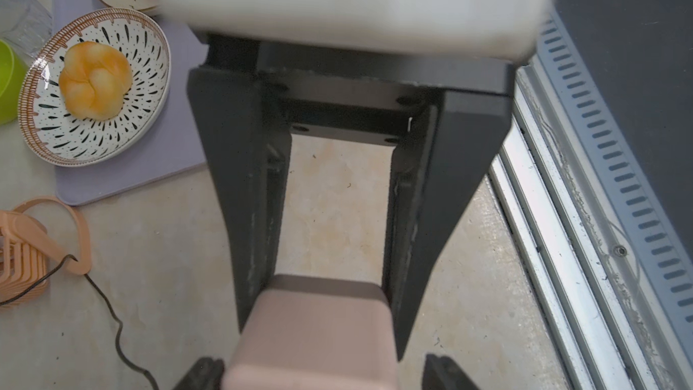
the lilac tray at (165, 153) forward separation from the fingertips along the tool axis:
31.0cm
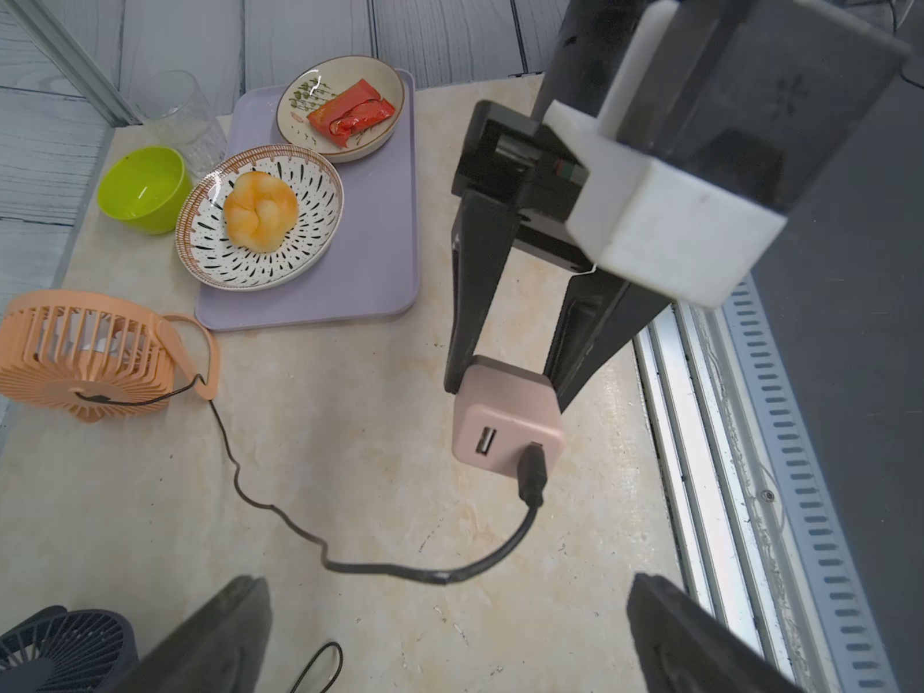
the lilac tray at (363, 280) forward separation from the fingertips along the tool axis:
37.7cm
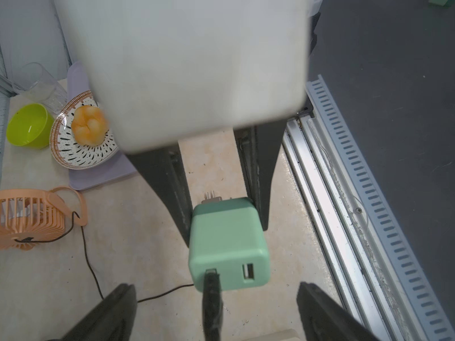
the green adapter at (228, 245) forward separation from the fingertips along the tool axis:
0.8cm
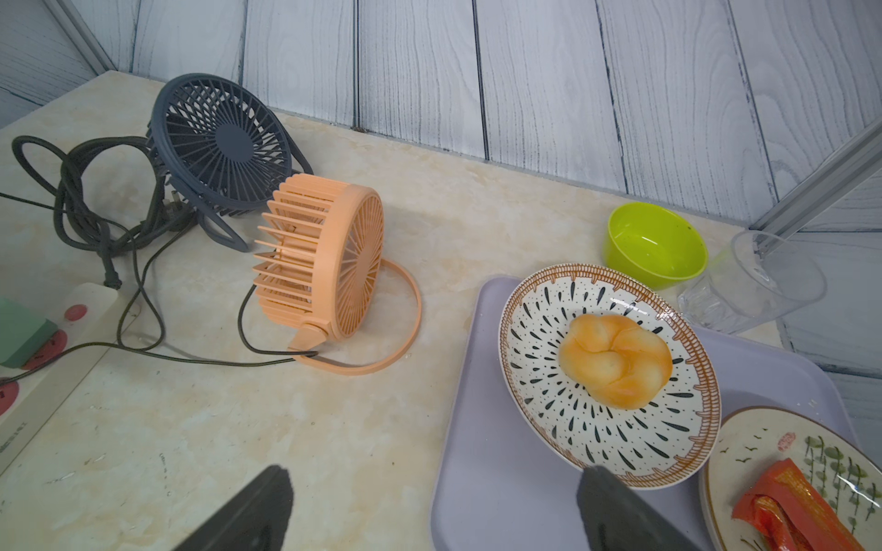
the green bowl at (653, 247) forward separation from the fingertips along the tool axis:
32.2cm
